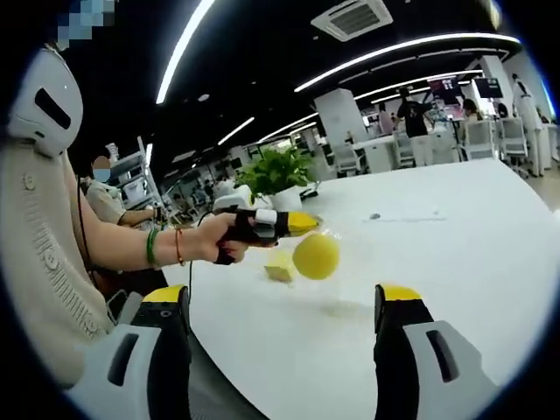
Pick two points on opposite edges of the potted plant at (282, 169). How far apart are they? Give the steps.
True span: about 26.2 cm
Opposite edges: (266, 194), (296, 149)
Apparent span = sqrt((296 - 266)^2 + (194 - 149)^2) = 54 px
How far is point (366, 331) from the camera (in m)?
0.225
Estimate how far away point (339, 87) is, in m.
4.912
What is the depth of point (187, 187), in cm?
540.4
